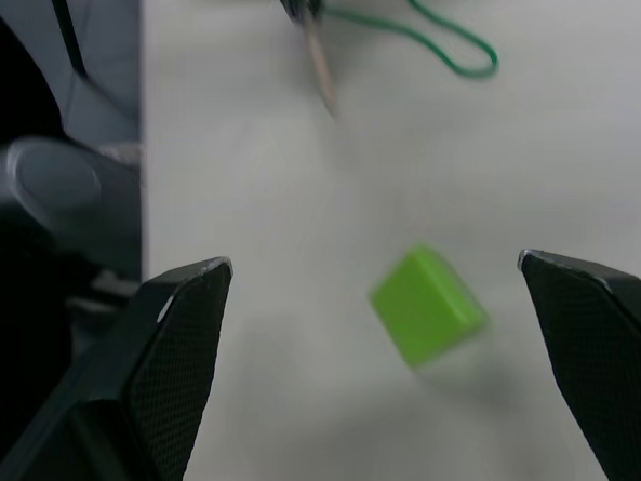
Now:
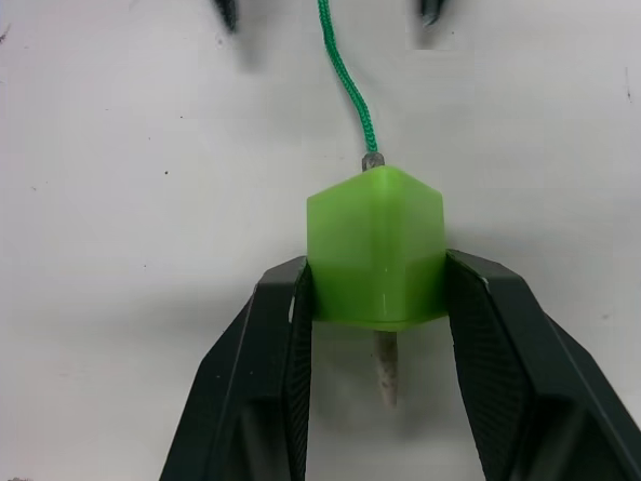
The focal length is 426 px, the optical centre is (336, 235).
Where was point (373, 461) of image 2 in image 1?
[449, 433]
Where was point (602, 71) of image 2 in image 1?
[544, 169]
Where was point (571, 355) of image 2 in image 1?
on the gripper
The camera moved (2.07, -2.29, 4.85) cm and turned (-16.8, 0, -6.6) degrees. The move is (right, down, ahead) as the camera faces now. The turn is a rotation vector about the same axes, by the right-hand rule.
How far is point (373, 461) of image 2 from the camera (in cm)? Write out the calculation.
Same point in image 1: (449, 433)
Lens distortion: small
With the camera's turn undone = (449, 433) rotated by (16.8, 0, 6.6) degrees = (424, 306)
Parallax in y = 306 − 461 = -155 px
Pixels from centre = 306 − 235 = 71 px
Depth = (focal length × move down − pixels from centre × move ahead) / parallax = (426 × (-2.29) − 71 × 4.85) / (-155) = (-975.54 − 344.35) / (-155) = -1319.89 / (-155) = 8.5 cm
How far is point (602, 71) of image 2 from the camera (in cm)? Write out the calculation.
Same point in image 1: (544, 169)
Lens distortion: small
With the camera's turn undone = (544, 169) rotated by (16.8, 0, 6.6) degrees = (576, 59)
Parallax in x = 576 − 602 = -26 px
Pixels from centre = 576 − 336 = 240 px
Depth = (focal length × move right − pixels from centre × move ahead) / parallax = (426 × 2.07 − 240 × 4.85) / (-26) = (881.82 − 1164) / (-26) = -282.18 / (-26) = 10.9 cm
